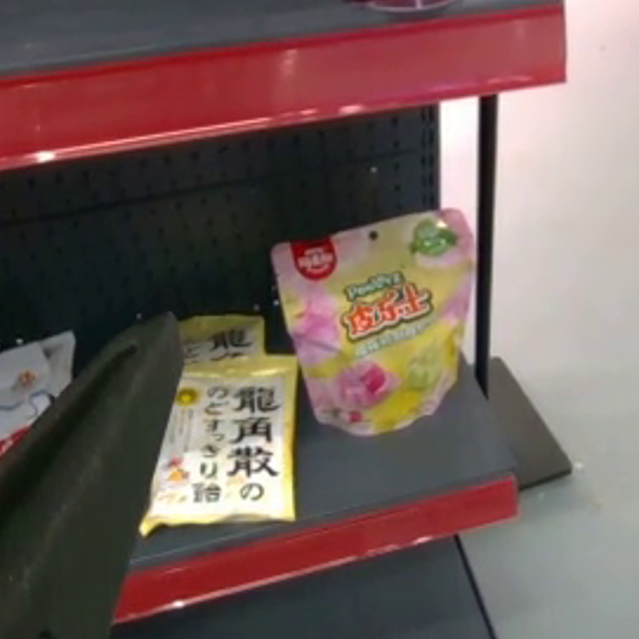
the yellow candy bag @ (378, 284) width (real)	15.9 cm
measured depth of the yellow candy bag @ (378, 284)	66.2 cm
